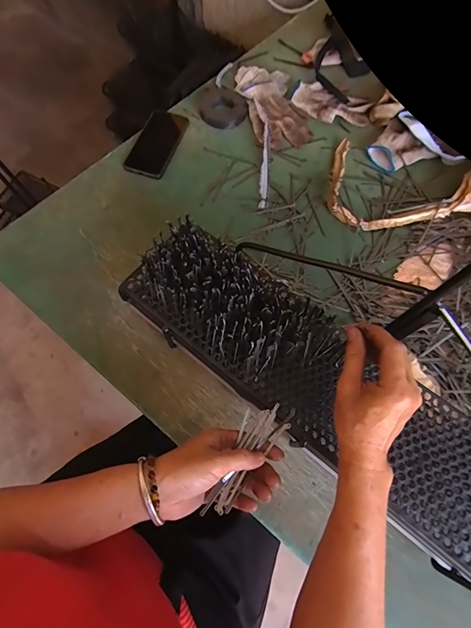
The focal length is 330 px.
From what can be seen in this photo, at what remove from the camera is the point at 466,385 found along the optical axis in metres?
0.484

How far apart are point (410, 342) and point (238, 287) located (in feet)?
0.953

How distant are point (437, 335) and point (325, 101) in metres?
0.544

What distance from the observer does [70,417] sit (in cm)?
104.4

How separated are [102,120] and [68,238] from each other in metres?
1.146

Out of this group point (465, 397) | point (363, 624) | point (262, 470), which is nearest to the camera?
point (363, 624)

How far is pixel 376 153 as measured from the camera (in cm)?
65.4

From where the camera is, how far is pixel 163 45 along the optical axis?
3.877 ft

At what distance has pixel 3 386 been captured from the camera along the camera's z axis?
107.0 cm

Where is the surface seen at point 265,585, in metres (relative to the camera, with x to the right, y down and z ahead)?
(0.043, 0.378, 0.461)

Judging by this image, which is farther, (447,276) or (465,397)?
(447,276)

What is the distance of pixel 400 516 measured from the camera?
13.62 inches

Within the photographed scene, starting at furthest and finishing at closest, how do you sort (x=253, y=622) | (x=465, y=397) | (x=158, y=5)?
(x=158, y=5), (x=465, y=397), (x=253, y=622)

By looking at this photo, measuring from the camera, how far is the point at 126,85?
1324 mm

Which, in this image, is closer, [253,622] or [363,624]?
[363,624]

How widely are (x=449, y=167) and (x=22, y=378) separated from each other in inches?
50.96

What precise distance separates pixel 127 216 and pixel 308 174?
0.352 meters

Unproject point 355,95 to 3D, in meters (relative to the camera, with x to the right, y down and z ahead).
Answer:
(0.260, -0.473, 0.716)

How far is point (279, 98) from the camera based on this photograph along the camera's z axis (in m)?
0.696

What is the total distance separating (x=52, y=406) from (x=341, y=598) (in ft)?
3.413

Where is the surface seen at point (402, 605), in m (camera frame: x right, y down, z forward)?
(0.194, 0.339, 0.385)

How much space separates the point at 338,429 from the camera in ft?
1.019

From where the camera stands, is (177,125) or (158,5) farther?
(158,5)
